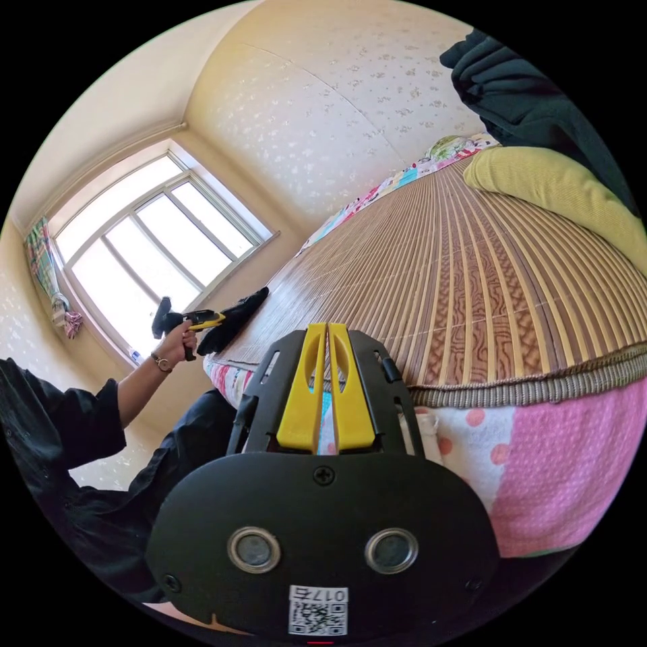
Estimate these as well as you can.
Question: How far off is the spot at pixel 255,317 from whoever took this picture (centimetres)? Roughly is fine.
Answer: 77 centimetres

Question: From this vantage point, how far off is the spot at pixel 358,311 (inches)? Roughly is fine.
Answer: 10 inches

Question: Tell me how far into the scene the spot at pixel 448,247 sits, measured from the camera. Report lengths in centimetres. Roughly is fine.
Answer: 21 centimetres

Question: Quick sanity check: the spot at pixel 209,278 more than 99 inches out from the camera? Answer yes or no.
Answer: no

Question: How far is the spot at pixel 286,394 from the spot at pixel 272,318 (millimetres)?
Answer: 495 millimetres

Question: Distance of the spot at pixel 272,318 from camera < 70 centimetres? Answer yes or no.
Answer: yes

